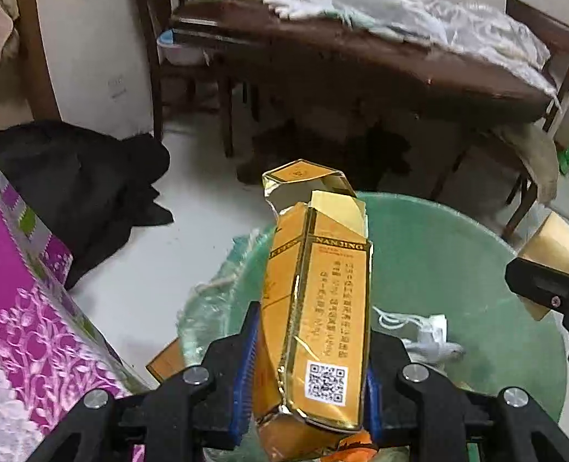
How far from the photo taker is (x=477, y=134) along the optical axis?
3.436 feet

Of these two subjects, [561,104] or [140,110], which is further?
[140,110]

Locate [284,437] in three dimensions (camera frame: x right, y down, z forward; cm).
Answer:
(-0.1, 5.4, 7.6)

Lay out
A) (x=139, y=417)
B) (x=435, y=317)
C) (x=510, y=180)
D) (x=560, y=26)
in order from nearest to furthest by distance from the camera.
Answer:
(x=139, y=417), (x=435, y=317), (x=560, y=26), (x=510, y=180)

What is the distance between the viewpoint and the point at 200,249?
114.4 centimetres

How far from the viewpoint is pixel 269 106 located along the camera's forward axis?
1799 mm

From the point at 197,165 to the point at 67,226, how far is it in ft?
2.165

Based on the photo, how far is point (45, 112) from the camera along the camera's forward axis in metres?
1.136

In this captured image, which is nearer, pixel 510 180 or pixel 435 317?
pixel 435 317

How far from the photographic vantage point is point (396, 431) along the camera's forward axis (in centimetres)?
6.1

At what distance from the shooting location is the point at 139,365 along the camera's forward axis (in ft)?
2.810

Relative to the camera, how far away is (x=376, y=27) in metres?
0.538

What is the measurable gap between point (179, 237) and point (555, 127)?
68.95 inches

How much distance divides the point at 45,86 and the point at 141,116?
589mm

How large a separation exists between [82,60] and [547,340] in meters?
1.621

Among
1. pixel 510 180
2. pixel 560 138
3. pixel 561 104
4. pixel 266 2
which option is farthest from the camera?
pixel 560 138

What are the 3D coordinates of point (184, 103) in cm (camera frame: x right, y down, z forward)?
(-55.5, -69.1, 168.1)

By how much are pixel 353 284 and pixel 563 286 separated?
0.105 metres

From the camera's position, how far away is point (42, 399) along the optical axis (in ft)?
0.451

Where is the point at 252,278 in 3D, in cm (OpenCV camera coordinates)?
(-2.0, 3.0, 21.0)

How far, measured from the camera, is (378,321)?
1.020ft

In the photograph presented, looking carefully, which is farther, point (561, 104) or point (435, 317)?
point (561, 104)

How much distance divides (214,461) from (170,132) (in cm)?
170.9
